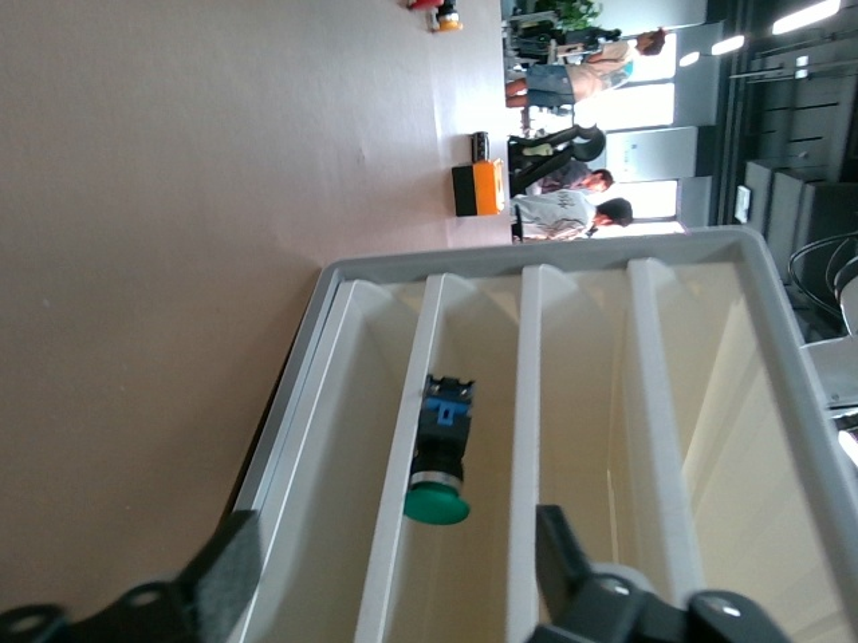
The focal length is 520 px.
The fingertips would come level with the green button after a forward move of 97 mm.
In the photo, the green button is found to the right of the gripper.
